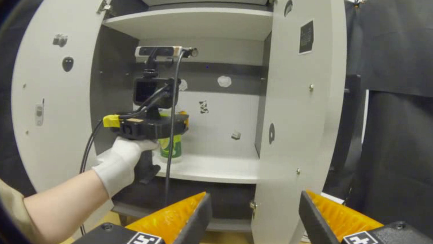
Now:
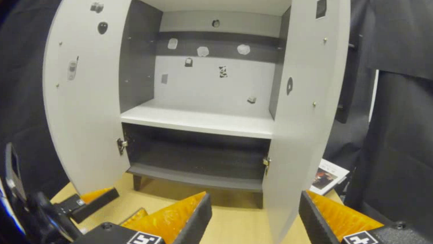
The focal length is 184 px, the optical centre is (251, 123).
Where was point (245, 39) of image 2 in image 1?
[225, 70]
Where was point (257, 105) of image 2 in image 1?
[242, 141]
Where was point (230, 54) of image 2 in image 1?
[210, 88]
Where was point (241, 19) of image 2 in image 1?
[220, 46]
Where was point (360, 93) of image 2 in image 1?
[351, 116]
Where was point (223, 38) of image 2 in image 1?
[202, 69]
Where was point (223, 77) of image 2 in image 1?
[204, 113]
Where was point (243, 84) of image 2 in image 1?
[225, 119]
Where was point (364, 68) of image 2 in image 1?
[355, 90]
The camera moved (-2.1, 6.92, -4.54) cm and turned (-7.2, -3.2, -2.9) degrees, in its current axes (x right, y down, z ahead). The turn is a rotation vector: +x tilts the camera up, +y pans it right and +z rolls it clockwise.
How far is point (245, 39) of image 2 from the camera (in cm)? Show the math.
Same point in image 1: (225, 70)
Lens distortion: too large to triangulate
Depth by eye: about 63.5 cm
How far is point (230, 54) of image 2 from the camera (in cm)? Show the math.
Same point in image 1: (210, 88)
Lens distortion: too large to triangulate
Depth by eye: about 65.3 cm
